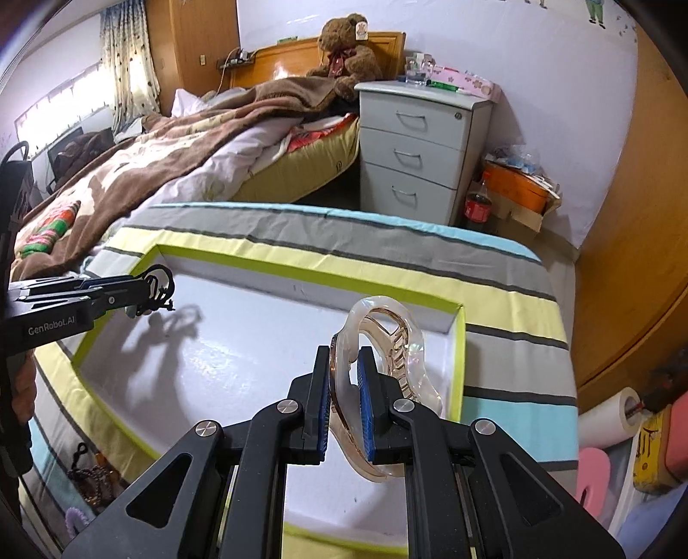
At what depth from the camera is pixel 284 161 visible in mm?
722

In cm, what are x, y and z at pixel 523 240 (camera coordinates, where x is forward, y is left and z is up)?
(87.2, -72.9, 19.4)

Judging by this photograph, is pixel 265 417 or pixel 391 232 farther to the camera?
pixel 391 232

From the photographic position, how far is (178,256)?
0.21m

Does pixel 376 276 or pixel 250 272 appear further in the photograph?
pixel 376 276

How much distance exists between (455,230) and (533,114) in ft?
3.42

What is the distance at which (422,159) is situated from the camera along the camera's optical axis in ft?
2.53

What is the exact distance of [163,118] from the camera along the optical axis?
126.2cm

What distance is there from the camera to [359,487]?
118 millimetres

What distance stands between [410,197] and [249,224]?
2.515 feet

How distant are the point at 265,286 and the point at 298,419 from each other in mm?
149

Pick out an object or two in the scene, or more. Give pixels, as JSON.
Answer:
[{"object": "purple coil tie", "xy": [77, 518]}]

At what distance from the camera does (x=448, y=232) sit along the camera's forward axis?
259mm

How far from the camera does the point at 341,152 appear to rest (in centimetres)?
85.1

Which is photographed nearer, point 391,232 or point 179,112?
point 391,232

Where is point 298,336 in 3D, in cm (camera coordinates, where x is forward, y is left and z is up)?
(18.3, 3.1, -3.4)

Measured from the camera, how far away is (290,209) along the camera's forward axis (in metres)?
0.29

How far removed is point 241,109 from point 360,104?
46.8 centimetres
